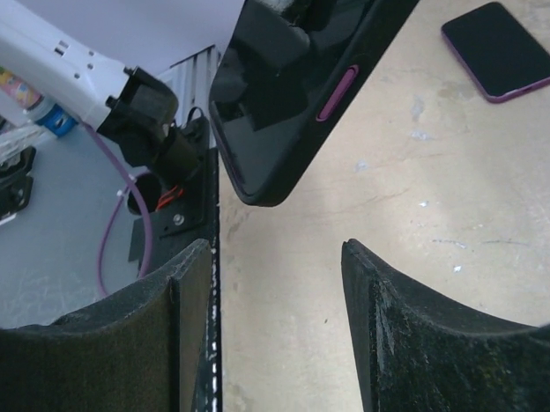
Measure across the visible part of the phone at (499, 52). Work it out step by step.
Real size ≈ 7.5 cm
Opposite edges: (470, 73), (527, 32)
Size in pixels = √((527 − 470)² + (73 − 32)²) = 70 px
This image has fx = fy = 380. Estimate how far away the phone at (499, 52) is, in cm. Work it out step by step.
Distance = focal length × real size ÷ size in pixels = 380 × 7.5 ÷ 70 = 40.7 cm
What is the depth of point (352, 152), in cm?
43.5
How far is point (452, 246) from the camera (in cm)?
33.2
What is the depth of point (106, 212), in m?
0.567
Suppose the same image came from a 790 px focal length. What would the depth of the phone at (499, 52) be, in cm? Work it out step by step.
Distance = focal length × real size ÷ size in pixels = 790 × 7.5 ÷ 70 = 84.6 cm
